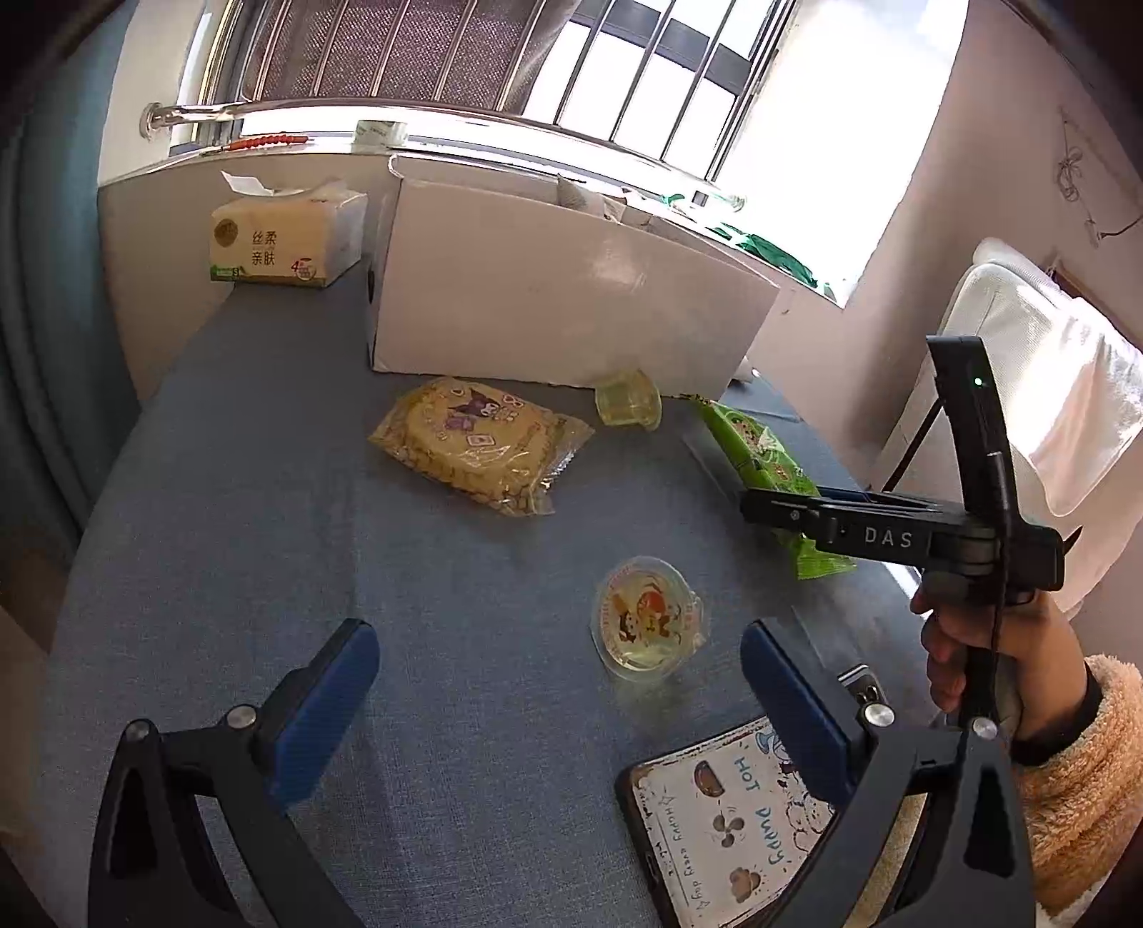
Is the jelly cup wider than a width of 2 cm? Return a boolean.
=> true
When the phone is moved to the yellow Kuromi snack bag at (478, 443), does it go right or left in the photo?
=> left
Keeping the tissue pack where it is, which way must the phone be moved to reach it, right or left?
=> left
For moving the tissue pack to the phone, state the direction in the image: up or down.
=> down
